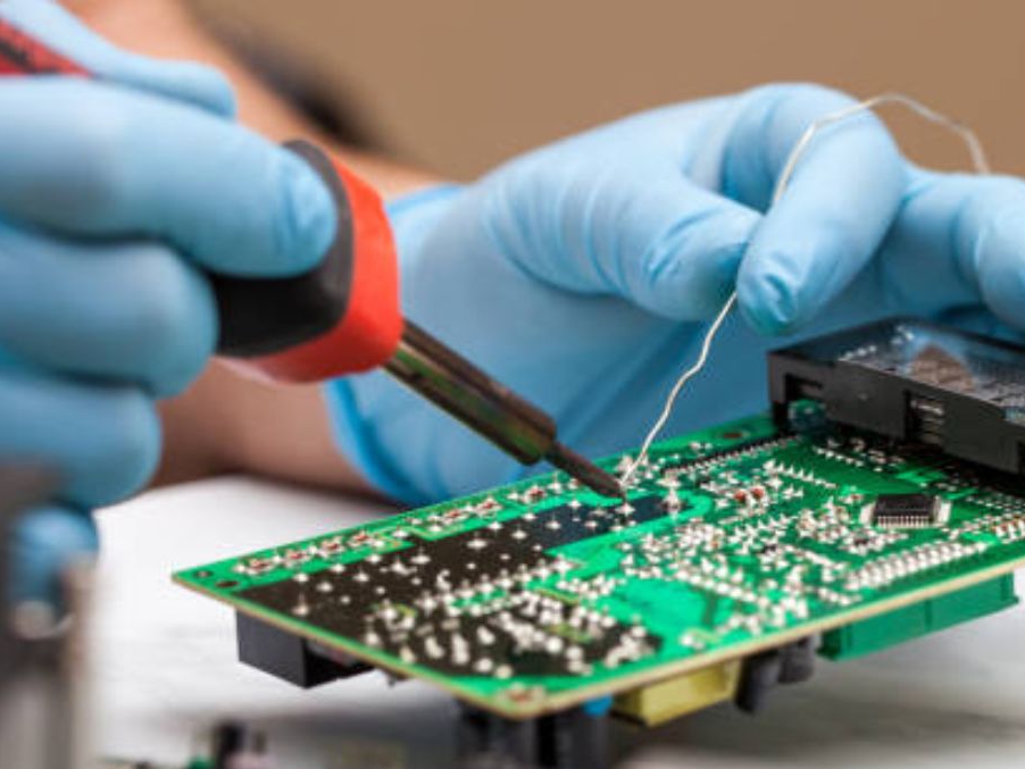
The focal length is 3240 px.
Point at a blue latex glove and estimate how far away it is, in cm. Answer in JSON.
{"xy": [666, 266], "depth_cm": 50.8}
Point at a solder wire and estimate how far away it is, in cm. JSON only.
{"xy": [775, 197], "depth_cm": 52.3}
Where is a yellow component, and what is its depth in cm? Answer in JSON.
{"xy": [680, 695], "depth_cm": 42.7}
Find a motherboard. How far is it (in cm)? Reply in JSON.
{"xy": [674, 557], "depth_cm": 45.2}
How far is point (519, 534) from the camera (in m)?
0.461
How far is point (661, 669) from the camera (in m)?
0.415
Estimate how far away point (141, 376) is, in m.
0.442
